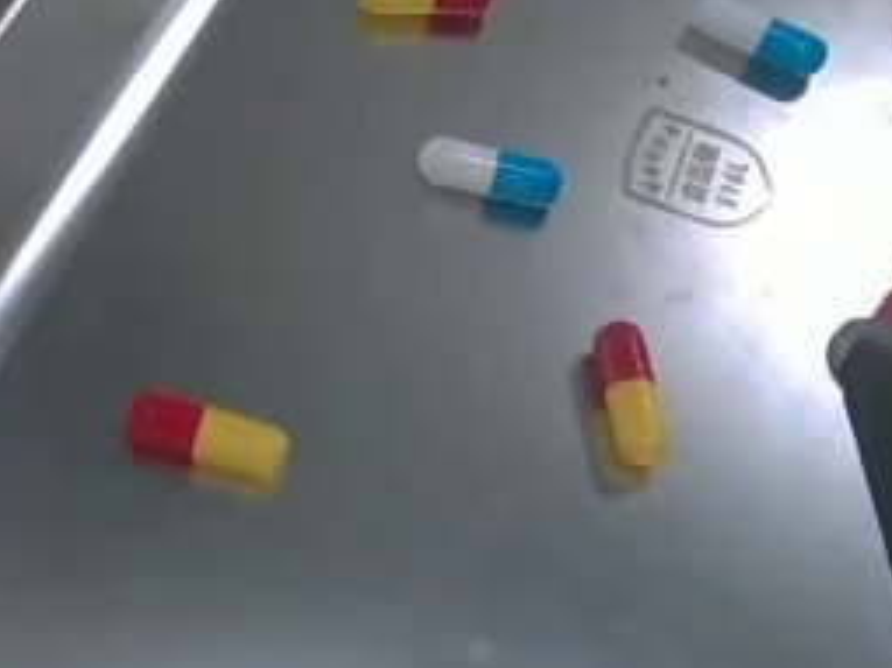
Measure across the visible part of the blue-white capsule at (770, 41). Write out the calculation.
True size ≈ 2.3 cm
Endpoints: (696, 10), (825, 65)
Apparent size = sqrt((825 - 696)^2 + (65 - 10)^2) = 140 px
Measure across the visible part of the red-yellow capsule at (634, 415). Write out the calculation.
True size ≈ 2.1 cm
Endpoints: (611, 327), (650, 473)
Apparent size = sqrt((650 - 611)^2 + (473 - 327)^2) = 151 px
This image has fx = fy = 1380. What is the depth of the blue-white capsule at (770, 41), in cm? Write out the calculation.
Depth = focal length * true size / apparent size = 1380 * 2.3 / 140 = 22.7 cm
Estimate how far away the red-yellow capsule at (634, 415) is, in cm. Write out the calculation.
Depth = focal length * true size / apparent size = 1380 * 2.1 / 151 = 19.2 cm
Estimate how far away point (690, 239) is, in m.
0.211
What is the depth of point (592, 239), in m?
0.210
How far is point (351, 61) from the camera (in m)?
0.227
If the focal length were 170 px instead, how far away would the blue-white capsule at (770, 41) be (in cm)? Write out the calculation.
Depth = focal length * true size / apparent size = 170 * 2.3 / 140 = 2.8 cm
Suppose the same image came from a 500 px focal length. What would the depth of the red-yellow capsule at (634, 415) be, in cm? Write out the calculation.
Depth = focal length * true size / apparent size = 500 * 2.1 / 151 = 7.0 cm
